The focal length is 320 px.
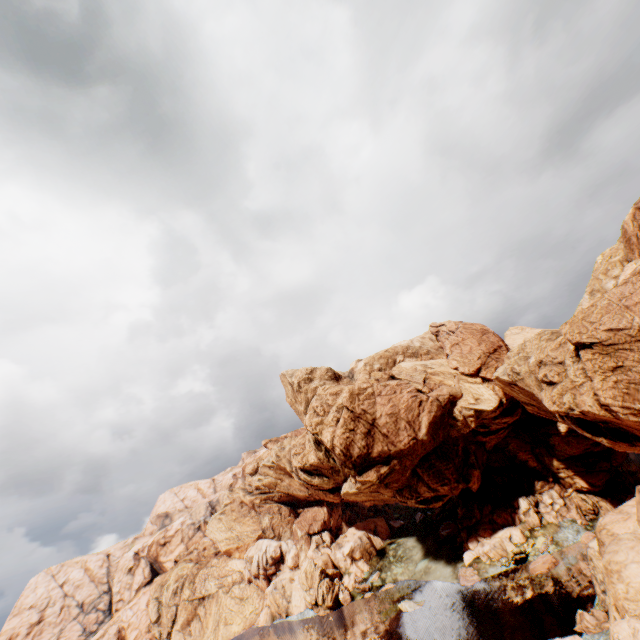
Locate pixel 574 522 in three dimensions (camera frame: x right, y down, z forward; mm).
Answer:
(41605, 33104, 52312)

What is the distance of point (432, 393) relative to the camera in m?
53.9

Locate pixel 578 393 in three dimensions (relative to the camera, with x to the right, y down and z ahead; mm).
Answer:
(25623, 7285, 31719)

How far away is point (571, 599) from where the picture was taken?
35.9 m

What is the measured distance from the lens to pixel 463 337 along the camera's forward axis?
2490 inches

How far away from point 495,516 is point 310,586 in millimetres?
37523

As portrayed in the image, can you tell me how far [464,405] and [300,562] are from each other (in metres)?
51.1

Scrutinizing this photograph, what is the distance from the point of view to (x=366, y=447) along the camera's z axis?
50188 millimetres

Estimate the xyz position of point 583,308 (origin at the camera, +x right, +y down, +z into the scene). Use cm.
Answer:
(2712, -118, 3294)

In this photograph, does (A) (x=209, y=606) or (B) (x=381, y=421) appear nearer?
(B) (x=381, y=421)

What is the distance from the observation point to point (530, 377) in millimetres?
42219

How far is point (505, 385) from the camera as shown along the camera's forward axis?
169 ft

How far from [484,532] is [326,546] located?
115 ft

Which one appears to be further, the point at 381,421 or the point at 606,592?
the point at 381,421

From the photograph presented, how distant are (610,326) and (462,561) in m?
47.6

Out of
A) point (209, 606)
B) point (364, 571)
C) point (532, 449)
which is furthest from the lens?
point (209, 606)

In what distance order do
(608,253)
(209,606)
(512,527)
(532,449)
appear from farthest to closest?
(209,606) → (532,449) → (512,527) → (608,253)

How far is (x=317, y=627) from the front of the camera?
55031 mm

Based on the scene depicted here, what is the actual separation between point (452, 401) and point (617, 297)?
95.9 feet

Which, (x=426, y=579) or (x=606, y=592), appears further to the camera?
(x=426, y=579)

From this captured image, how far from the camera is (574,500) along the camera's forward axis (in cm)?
5447

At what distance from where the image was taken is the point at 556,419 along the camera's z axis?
154ft

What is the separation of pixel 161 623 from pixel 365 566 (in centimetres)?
5084
